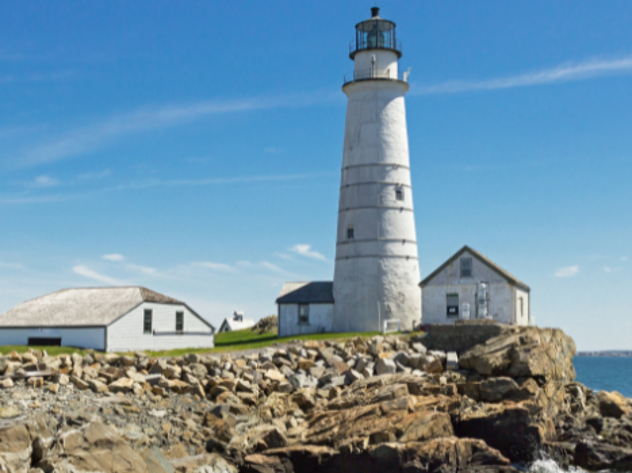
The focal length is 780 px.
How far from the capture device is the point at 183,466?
15081 millimetres

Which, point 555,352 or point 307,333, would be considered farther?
point 307,333

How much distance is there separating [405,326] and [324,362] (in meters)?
13.4

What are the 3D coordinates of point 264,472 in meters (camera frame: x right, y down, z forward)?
(-1.05, 4.83, 16.01)

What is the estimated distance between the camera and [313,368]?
25.6m

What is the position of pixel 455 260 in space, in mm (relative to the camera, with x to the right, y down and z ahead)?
(6810, 1163, 39140)

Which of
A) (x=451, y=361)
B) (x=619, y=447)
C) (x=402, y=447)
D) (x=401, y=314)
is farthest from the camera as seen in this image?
(x=401, y=314)

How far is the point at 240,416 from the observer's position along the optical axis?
2003 centimetres

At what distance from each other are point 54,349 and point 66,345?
310 cm

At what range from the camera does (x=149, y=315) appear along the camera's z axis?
1347 inches

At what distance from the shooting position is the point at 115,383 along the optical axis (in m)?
20.4

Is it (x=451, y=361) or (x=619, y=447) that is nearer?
(x=619, y=447)

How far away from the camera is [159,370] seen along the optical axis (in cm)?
2242

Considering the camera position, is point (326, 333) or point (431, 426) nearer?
point (431, 426)

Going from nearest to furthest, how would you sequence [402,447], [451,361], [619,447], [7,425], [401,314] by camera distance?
[7,425], [402,447], [619,447], [451,361], [401,314]

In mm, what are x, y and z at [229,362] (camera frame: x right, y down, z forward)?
(-2762, 4034, 24861)

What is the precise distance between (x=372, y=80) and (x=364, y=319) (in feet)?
39.3

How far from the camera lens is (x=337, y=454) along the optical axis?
55.0ft

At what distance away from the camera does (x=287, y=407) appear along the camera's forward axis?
21.3m

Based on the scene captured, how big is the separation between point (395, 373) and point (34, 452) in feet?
46.9

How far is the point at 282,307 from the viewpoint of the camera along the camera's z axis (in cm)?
4273

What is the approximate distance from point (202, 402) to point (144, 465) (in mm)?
7367

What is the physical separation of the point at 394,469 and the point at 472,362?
423 inches
